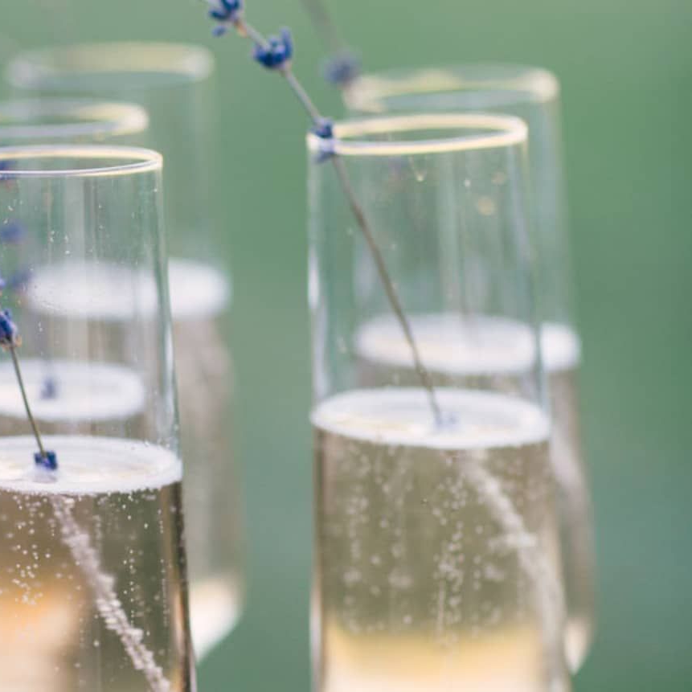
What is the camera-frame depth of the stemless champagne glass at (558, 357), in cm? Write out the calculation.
Opposite edges: (353, 79), (585, 658)
Actual span across the line of sight ≈ 16.7 cm
Apparent span = sqrt((585 - 353)^2 + (658 - 79)^2) = 624 px
Focal length ≈ 3640 px
Depth = focal length * actual span / apparent span = 3640 * 16.7 / 624 = 97.4 cm
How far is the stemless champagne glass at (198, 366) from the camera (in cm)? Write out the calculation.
Opposite edges: (25, 49), (218, 647)
Actual span across the line of sight ≈ 17.0 cm
Apparent span = sqrt((218 - 25)^2 + (647 - 49)^2) = 628 px
Depth = focal length * actual span / apparent span = 3640 * 17.0 / 628 = 98.5 cm
